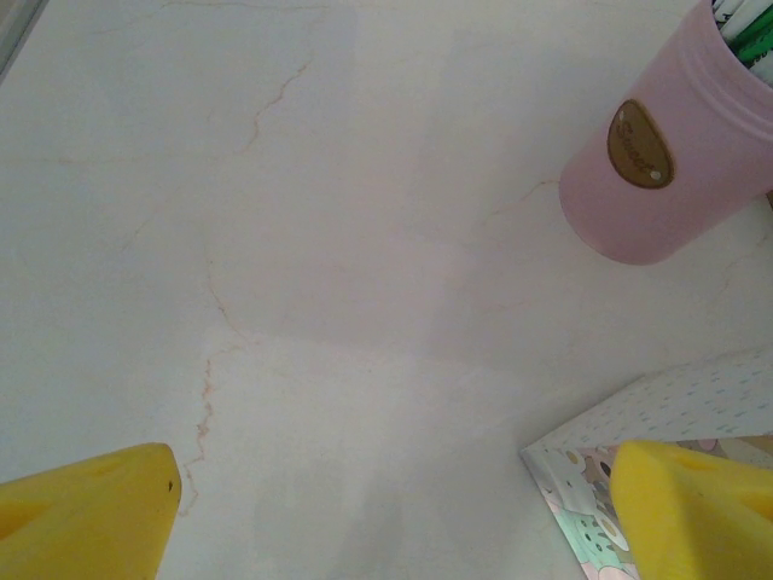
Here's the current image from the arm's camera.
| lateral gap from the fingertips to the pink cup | right 151 mm |
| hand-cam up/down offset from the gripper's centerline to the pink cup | up 23 mm |
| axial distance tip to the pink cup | 206 mm |
